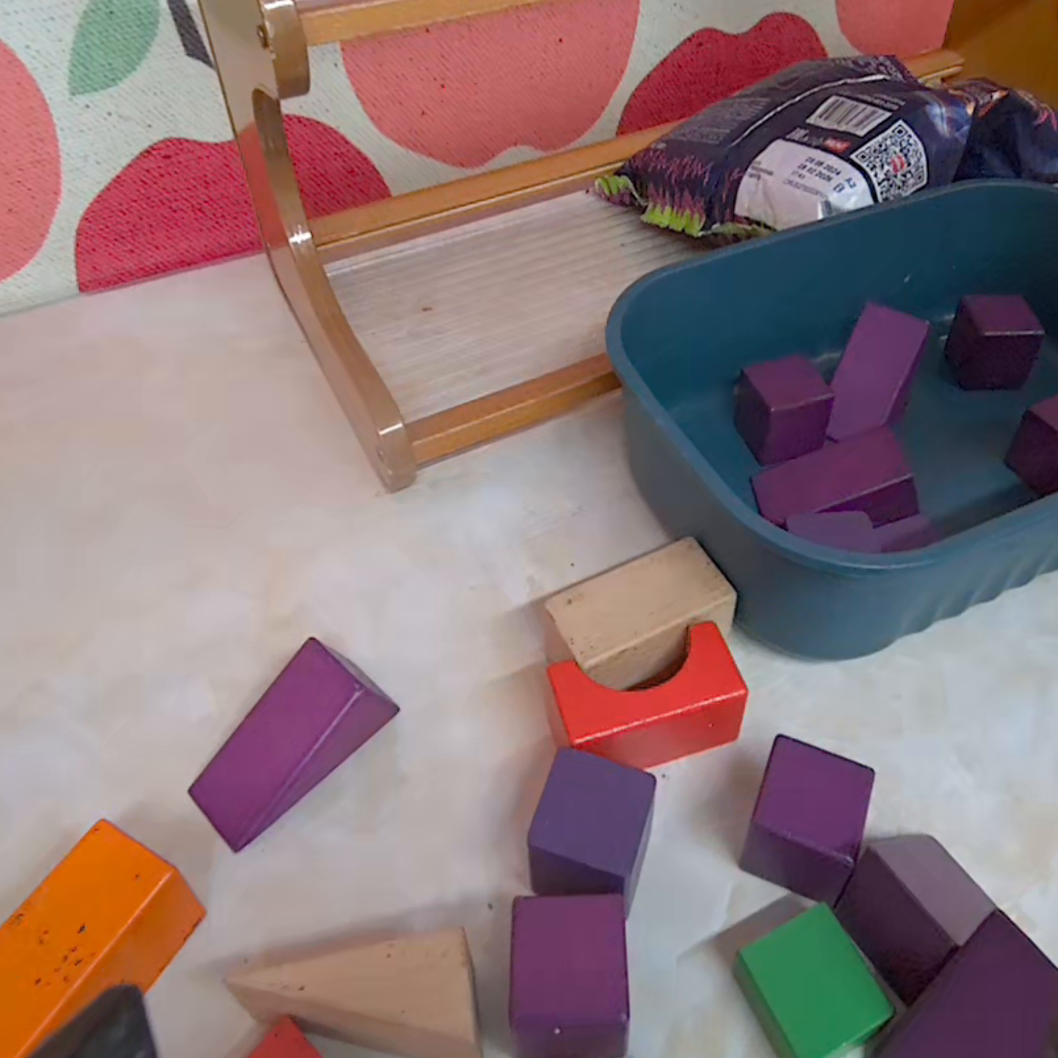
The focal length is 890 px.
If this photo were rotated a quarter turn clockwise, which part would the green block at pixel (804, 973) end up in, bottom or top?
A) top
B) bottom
B
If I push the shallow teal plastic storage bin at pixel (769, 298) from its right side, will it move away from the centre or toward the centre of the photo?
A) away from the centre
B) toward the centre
B
